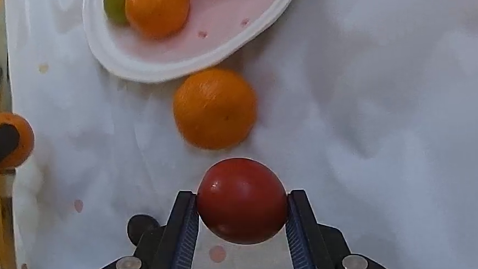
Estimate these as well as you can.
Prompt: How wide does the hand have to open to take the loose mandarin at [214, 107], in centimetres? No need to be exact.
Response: Around 4 cm.

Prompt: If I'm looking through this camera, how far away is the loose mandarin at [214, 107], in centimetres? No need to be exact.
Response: Around 17 cm.

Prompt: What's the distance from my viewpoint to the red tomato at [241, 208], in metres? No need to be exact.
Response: Around 0.11 m.

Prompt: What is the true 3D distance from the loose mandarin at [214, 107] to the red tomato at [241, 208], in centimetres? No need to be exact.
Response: Around 7 cm.

